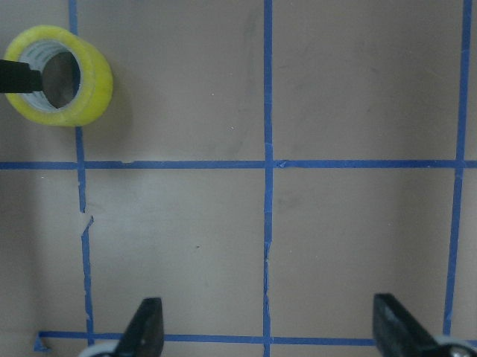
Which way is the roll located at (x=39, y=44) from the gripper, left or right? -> Left!
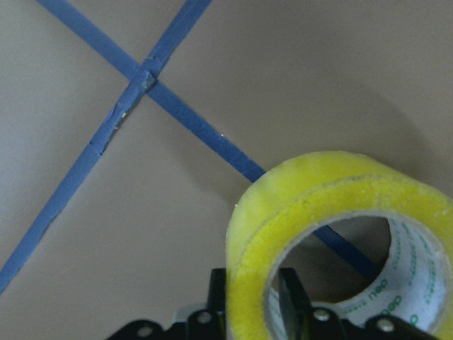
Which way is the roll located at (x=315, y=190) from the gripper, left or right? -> Right!
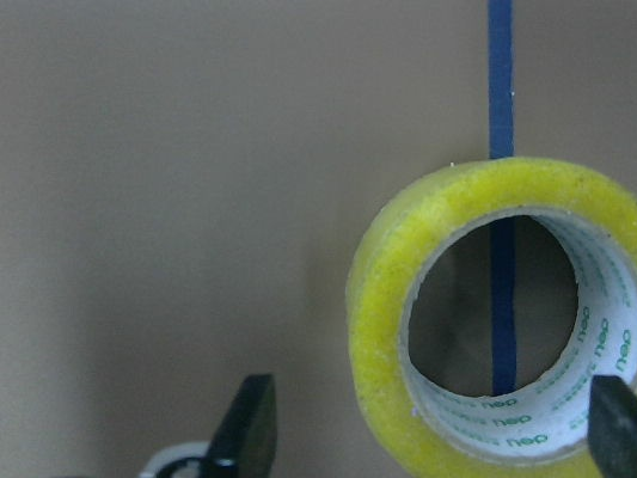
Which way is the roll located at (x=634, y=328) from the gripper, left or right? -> Right!
